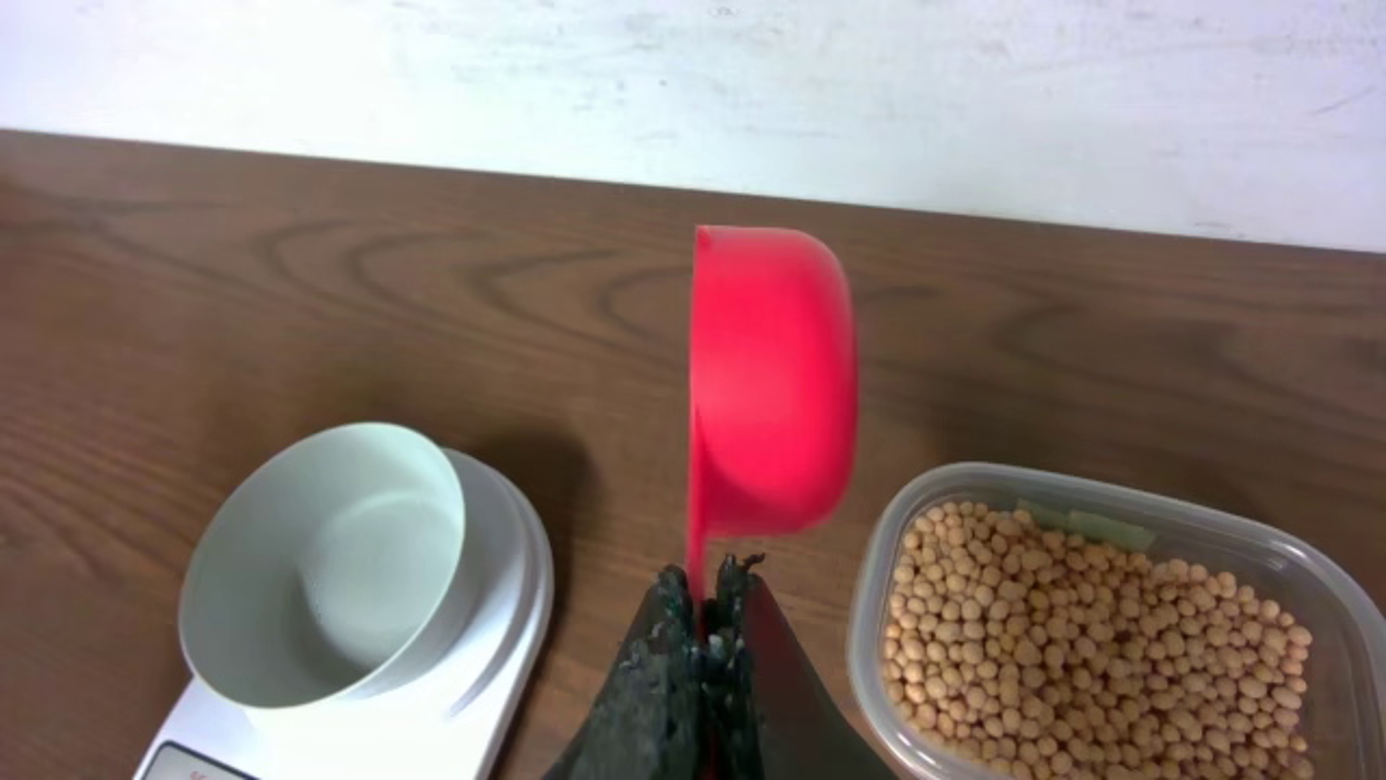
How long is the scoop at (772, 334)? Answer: approx. 4.6 centimeters
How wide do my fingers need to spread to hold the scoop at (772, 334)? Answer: approx. 2.3 centimeters
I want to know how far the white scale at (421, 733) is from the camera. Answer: approx. 29.5 centimeters
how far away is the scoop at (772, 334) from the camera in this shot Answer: approx. 9.7 centimeters
